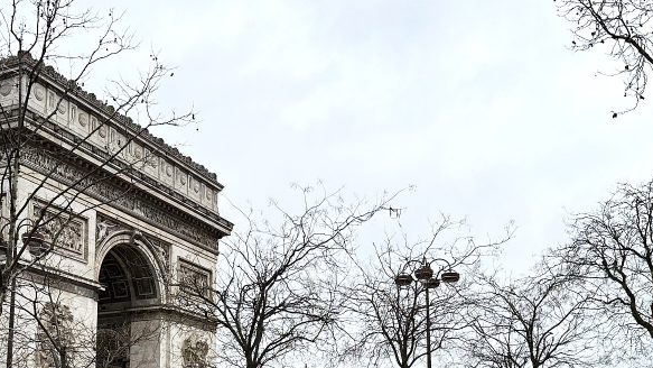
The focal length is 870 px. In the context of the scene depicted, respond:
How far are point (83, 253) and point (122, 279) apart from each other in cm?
899

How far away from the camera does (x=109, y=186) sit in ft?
148

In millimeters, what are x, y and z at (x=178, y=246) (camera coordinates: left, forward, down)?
(9225, 53407, 3875)

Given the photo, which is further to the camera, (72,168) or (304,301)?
(72,168)

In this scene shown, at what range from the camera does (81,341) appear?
33.0 meters

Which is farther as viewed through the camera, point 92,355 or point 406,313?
point 92,355

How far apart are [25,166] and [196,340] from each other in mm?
18475

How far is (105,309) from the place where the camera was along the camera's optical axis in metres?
53.3

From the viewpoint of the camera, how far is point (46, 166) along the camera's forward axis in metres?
41.4

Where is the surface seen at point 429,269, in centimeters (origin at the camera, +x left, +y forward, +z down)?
(-284, 2409, 238)

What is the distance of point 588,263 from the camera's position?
84.7ft

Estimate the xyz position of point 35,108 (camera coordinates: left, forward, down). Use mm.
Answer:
(14052, 41275, -3649)

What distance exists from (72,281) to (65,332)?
1343 cm

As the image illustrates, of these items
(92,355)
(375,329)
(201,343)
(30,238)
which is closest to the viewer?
(30,238)

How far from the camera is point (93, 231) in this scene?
4496cm

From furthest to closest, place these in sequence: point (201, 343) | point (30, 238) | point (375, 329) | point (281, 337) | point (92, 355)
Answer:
1. point (201, 343)
2. point (92, 355)
3. point (375, 329)
4. point (281, 337)
5. point (30, 238)

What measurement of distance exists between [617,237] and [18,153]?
19841mm

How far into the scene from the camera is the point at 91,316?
43.7 meters

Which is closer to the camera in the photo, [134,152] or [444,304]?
[444,304]

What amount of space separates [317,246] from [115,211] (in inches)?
991

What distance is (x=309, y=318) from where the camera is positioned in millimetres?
24699

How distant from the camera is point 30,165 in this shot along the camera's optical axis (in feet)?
130

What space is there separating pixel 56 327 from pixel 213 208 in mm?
39007
